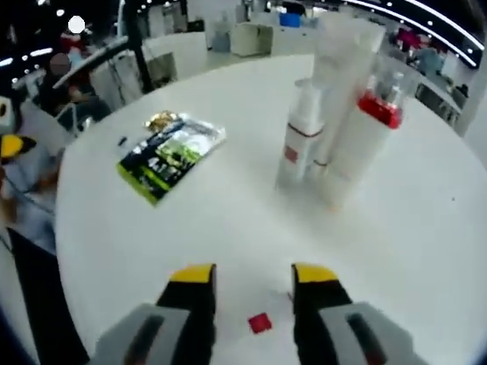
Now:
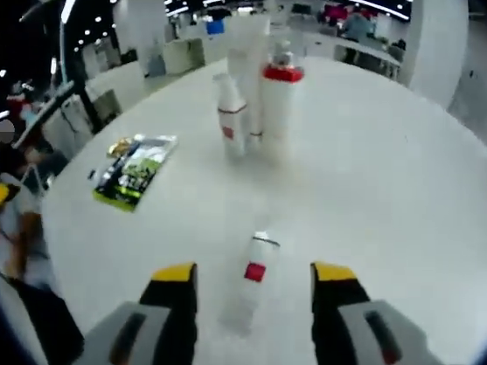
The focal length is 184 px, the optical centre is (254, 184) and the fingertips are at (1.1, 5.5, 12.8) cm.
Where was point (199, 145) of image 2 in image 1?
[248, 149]
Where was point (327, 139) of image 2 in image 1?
[385, 186]
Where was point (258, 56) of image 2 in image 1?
[355, 74]
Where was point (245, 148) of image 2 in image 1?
[303, 177]
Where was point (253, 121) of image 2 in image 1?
[323, 149]
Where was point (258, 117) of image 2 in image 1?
[330, 146]
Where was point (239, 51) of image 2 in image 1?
[332, 60]
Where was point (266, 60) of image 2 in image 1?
[364, 84]
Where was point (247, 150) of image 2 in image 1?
[305, 179]
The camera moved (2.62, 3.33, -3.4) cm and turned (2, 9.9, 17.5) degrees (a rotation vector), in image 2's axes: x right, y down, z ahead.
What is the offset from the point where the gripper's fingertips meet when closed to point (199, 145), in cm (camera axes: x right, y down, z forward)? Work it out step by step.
Match in image 1: (248, 149)
Lens distortion: too large to triangulate
Depth ≈ 29.2 cm
Right of the camera ≈ -9.0 cm
Down from the camera ≈ -6.5 cm
From the fingertips = (right, down, depth) - fingertips = (-9.0, -6.5, 29.2) - (1.1, 5.5, 12.8) = (-10.1, -12.0, 16.4) cm
Would the fingertips close on that exact spot? no
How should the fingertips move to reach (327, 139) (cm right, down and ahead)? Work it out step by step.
Match in image 1: (385, 186)
Lens distortion: too large to triangulate
Depth ≈ 28.9 cm
Right of the camera ≈ 12.5 cm
Down from the camera ≈ -7.6 cm
From the fingertips = (right, down, depth) - fingertips = (12.5, -7.6, 28.9) - (1.1, 5.5, 12.8) = (11.4, -13.1, 16.1) cm
Would the fingertips close on that exact spot? no
